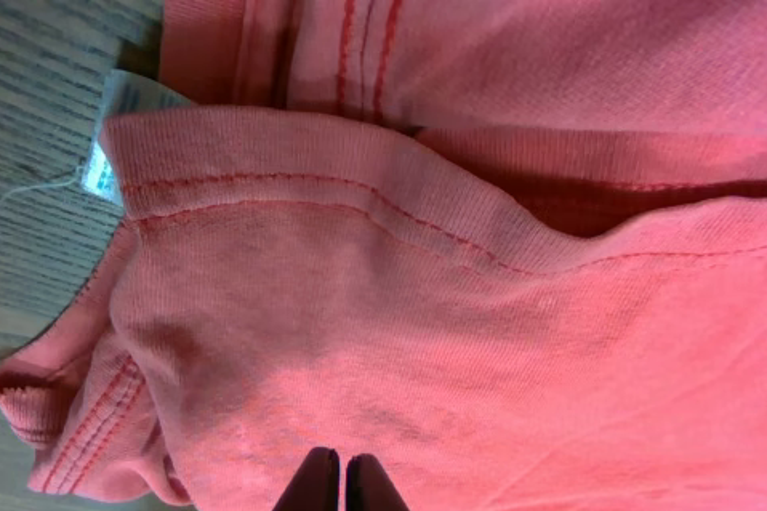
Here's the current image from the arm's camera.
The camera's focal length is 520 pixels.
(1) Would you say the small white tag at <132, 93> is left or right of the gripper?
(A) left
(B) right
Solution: A
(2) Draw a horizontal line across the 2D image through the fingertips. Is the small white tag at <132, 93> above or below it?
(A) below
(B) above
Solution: B
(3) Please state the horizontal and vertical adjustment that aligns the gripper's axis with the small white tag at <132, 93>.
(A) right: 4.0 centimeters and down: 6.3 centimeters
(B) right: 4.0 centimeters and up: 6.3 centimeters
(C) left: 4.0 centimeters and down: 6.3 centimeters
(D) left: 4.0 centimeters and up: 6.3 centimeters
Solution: D
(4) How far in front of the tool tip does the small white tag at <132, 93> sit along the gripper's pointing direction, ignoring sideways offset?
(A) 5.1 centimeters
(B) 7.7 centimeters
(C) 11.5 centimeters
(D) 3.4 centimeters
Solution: D
